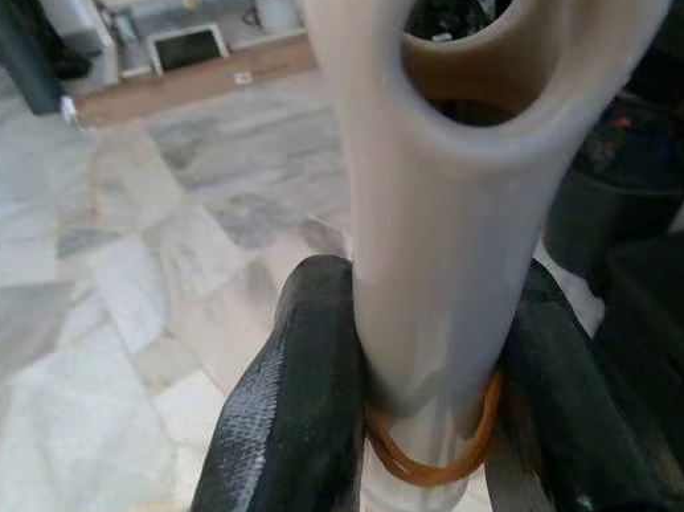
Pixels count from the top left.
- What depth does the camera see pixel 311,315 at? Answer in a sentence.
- The image puts pixel 311,315 at a depth of 7.1 centimetres.
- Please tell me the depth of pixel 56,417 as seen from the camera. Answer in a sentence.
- The depth of pixel 56,417 is 102.0 centimetres.
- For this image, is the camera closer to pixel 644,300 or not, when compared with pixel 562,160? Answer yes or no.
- No.
